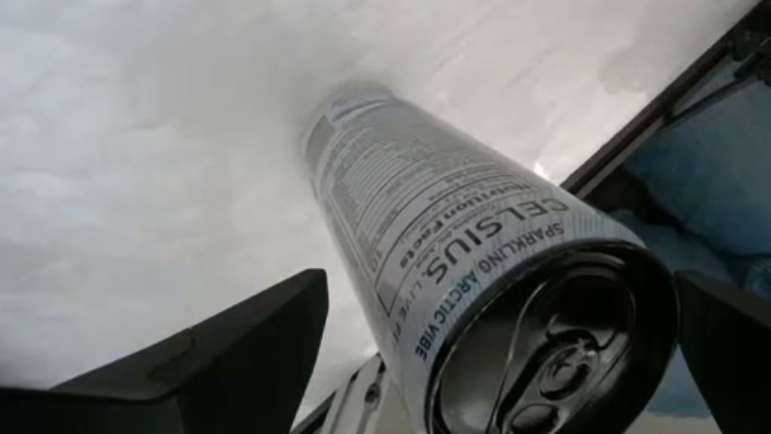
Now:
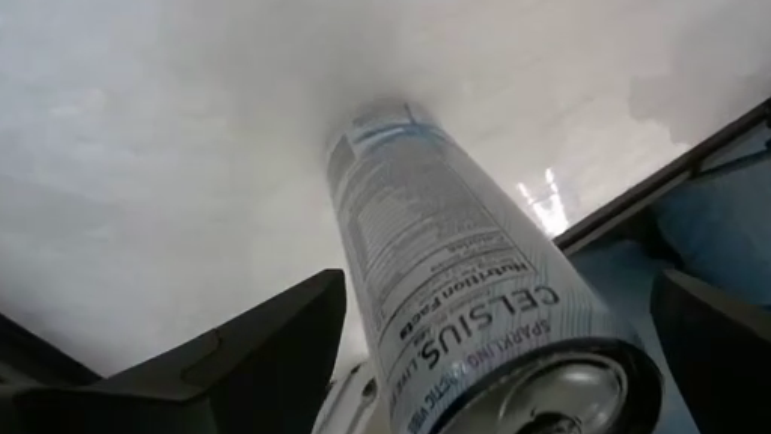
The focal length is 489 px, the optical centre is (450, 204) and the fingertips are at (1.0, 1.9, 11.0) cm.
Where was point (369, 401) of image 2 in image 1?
[374, 406]
